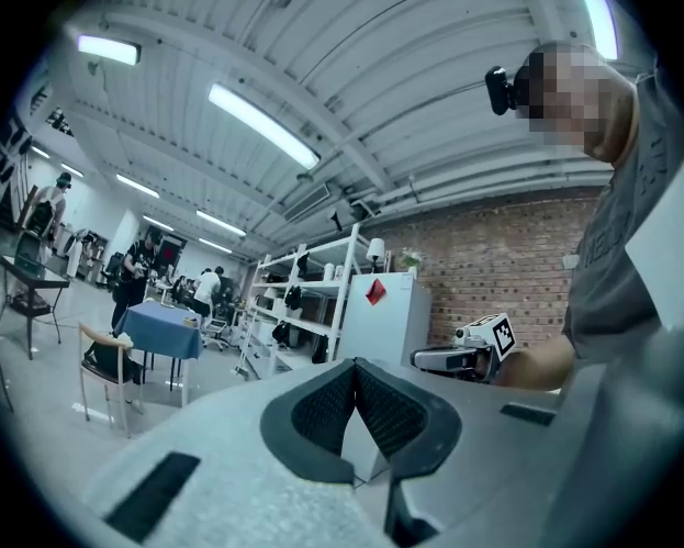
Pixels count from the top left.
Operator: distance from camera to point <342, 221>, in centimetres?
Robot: Roughly 243.1 centimetres.
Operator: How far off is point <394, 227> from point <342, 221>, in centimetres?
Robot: Roughly 81.6 centimetres.
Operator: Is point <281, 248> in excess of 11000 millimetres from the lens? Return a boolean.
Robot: False
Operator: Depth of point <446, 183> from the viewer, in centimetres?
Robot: Roughly 141.4 centimetres.
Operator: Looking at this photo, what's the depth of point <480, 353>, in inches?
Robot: Roughly 7.4 inches.
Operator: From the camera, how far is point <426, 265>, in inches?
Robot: Roughly 60.9 inches.
